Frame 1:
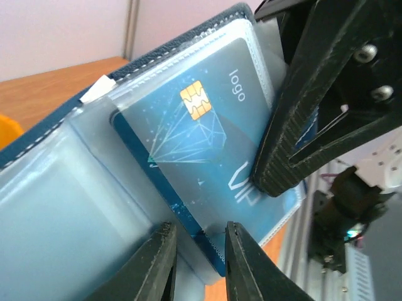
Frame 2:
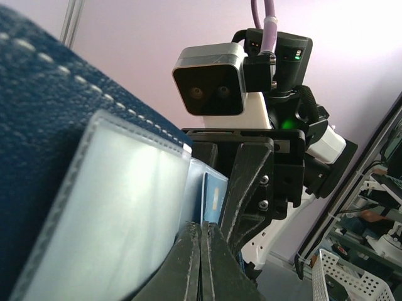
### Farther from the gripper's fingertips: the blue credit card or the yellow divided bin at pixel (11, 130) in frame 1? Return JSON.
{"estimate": "yellow divided bin"}

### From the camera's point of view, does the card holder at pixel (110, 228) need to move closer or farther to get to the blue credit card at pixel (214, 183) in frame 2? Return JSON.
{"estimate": "farther"}

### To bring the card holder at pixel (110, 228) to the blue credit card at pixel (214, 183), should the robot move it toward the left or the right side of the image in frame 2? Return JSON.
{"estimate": "right"}

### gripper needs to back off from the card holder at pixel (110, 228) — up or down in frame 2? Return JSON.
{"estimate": "down"}

